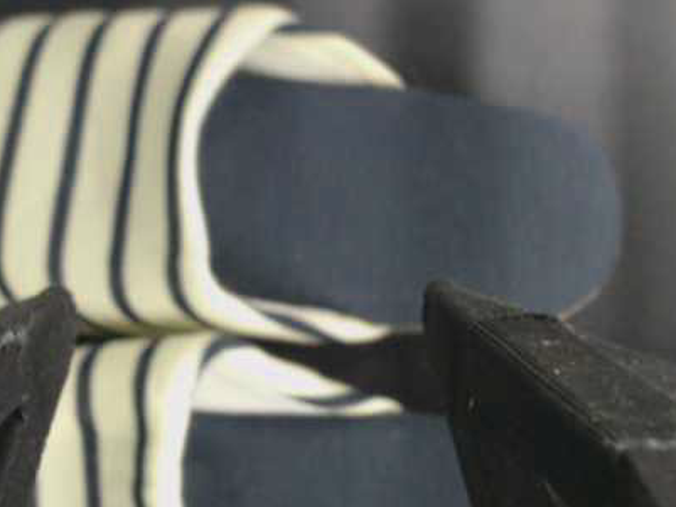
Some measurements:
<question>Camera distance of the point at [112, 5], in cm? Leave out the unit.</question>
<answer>37.0</answer>
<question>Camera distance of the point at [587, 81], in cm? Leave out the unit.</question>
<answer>36.3</answer>
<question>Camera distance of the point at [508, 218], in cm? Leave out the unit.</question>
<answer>32.9</answer>
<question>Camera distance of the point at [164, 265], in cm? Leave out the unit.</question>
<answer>29.8</answer>
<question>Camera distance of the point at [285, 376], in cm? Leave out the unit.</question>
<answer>31.6</answer>
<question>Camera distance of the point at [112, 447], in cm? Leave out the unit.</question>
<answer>30.6</answer>
